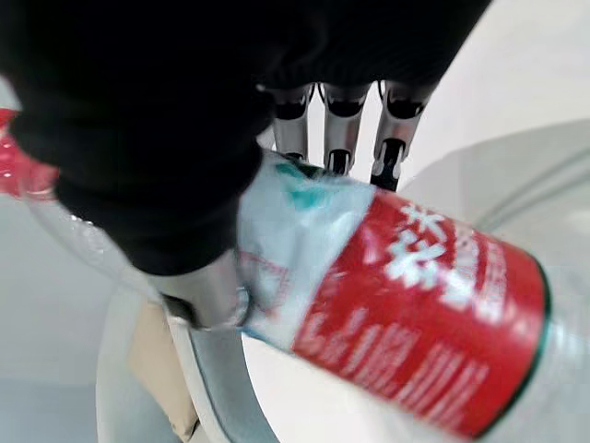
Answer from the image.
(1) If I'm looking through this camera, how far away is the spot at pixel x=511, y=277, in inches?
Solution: 3.2 in
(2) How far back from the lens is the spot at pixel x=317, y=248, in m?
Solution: 0.087 m
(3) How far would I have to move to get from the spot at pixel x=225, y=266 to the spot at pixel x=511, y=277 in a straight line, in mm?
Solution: 78 mm
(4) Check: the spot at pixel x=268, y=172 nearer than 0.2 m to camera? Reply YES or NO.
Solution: YES
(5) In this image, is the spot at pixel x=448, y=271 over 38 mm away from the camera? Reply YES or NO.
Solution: YES
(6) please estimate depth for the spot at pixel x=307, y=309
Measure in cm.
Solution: 8.3 cm
